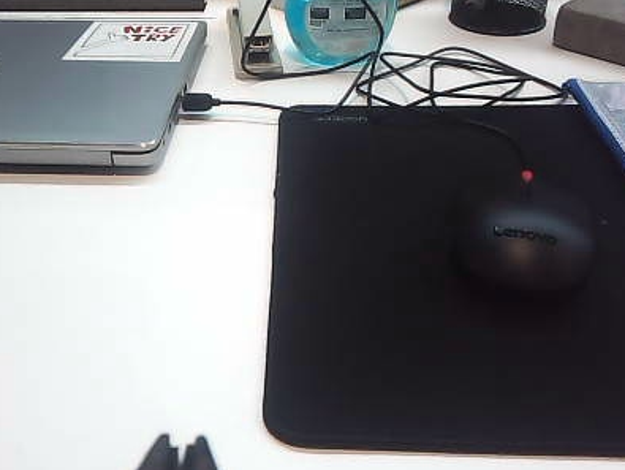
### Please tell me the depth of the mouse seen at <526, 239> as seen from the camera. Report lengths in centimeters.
32.9 cm.

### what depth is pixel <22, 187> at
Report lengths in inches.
About 16.3 in from the camera.

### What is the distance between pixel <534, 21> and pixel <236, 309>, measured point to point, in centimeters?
That's roughly 43.3 cm.

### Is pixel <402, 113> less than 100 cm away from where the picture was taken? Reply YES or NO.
YES

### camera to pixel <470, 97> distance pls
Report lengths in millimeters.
505 mm or so.

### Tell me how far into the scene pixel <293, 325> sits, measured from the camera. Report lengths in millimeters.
Depth: 320 mm.

